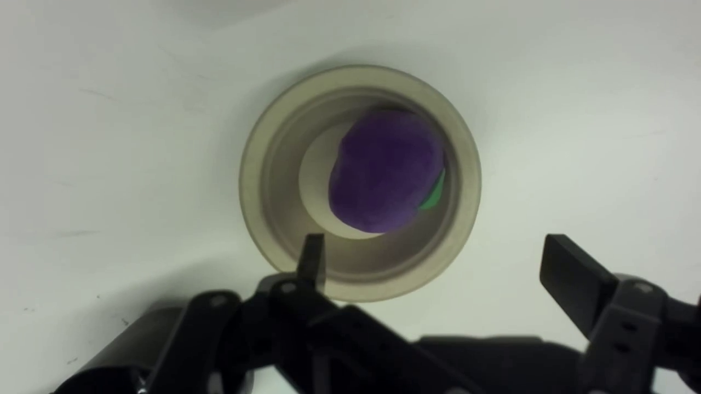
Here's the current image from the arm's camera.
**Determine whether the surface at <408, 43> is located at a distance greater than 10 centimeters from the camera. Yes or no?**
Yes.

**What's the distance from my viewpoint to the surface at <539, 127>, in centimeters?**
About 29.1 centimeters.

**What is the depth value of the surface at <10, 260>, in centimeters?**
About 30.7 centimeters.

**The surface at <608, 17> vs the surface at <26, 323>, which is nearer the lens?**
The surface at <608, 17>.

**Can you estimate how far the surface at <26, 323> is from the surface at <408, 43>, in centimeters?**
About 36.4 centimeters.

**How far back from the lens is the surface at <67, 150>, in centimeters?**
About 29.1 centimeters.

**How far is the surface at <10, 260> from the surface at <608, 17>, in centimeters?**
About 46.9 centimeters.

